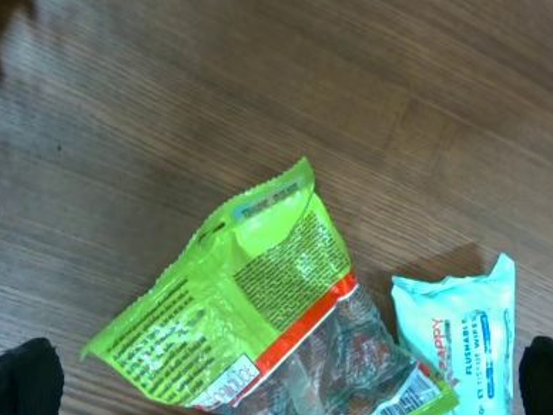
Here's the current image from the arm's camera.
Would the barcode appear on the right or left if this photo were shown mirrored? Answer in JSON. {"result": "left"}
To drag the packet at <455, 313> toward the centre of the photo, which way should it be pulled, right or left? Answer in JSON. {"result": "left"}
